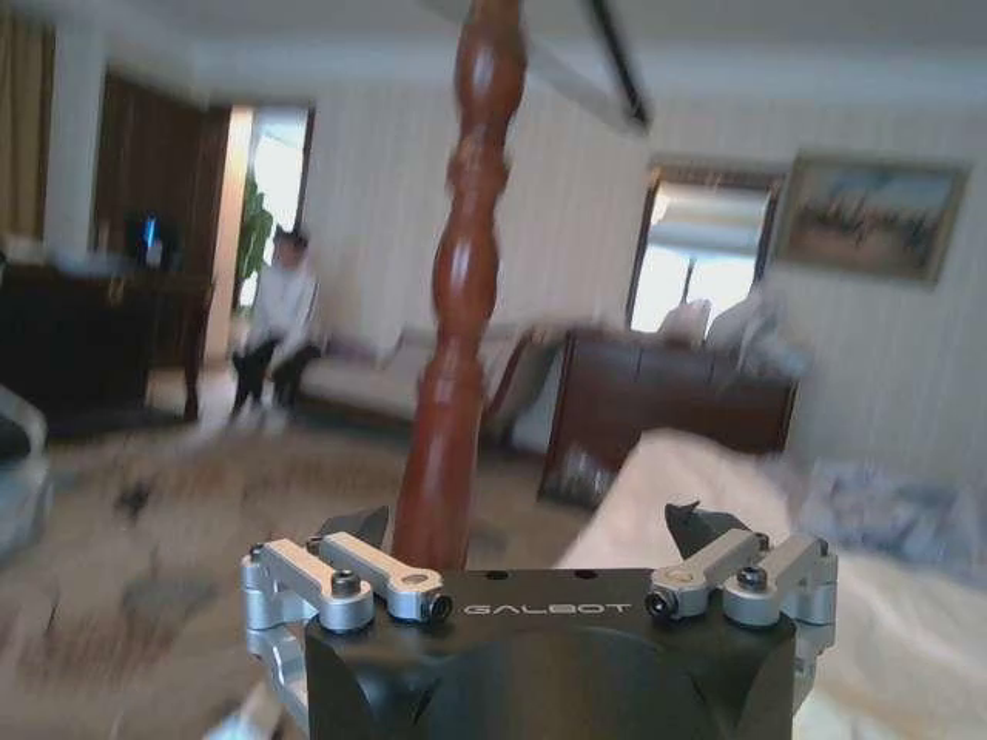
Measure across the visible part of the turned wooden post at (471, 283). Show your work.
Real size ≈ 7.3 cm
Edge pixels: (433, 279), (495, 286)
Size in the image = sqrt((495 - 433)^2 + (286 - 279)^2) = 62 px
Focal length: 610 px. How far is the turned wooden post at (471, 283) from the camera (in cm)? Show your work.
Distance from the camera = focal length * real size / size in the image = 610 * 7.3 / 62 = 71.8 cm
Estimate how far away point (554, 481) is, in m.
3.133
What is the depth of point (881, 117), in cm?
317.4
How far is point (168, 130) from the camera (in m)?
4.176
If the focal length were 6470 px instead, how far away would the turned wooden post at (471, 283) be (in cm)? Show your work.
Distance from the camera = focal length * real size / size in the image = 6470 * 7.3 / 62 = 761.8 cm
